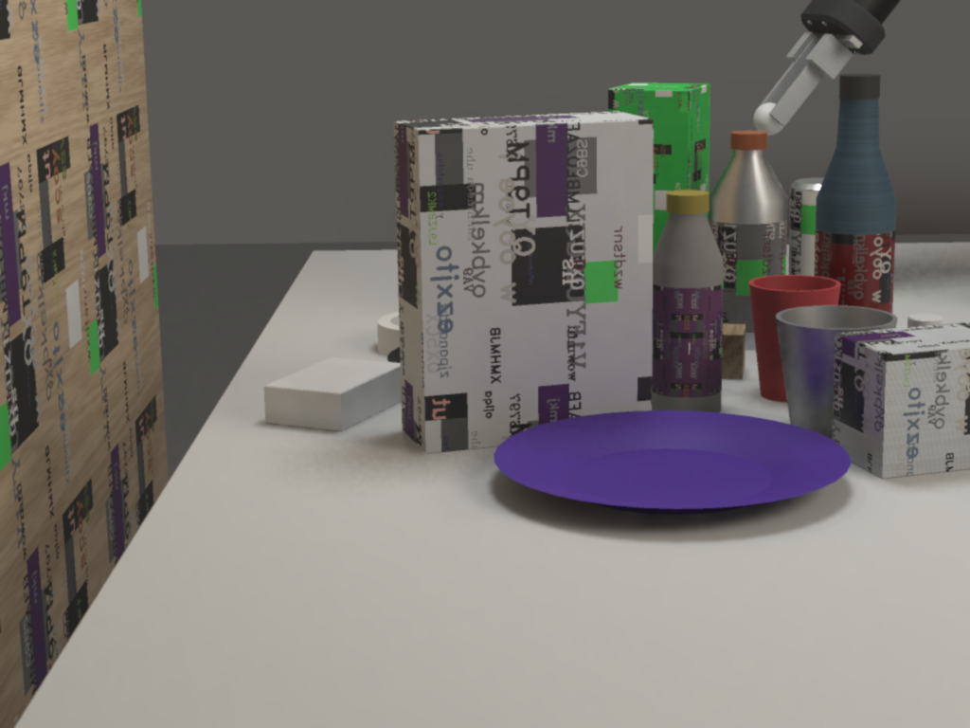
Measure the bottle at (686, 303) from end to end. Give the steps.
Actual span ~ 15.5 cm
Edges: (686, 409), (688, 190)
Span in the image = sqrt((688 - 686)**2 + (409 - 190)**2) = 219 px
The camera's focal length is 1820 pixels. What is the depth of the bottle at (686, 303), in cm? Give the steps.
Distance from the camera = focal length * actual span / span in the image = 1820 * 15.5 / 219 = 128.8 cm
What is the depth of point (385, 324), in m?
1.508
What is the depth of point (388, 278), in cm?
185.1
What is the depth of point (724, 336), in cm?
139.6
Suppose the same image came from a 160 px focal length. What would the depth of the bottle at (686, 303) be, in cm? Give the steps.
Distance from the camera = focal length * actual span / span in the image = 160 * 15.5 / 219 = 11.3 cm
